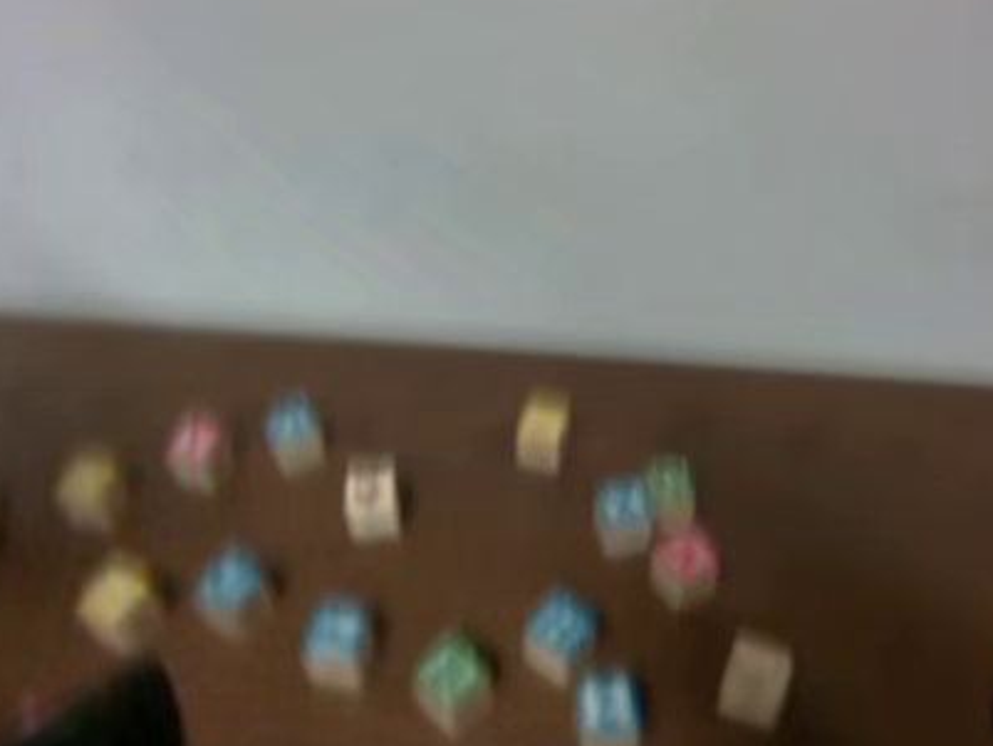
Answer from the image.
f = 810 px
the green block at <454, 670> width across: 0.04 meters
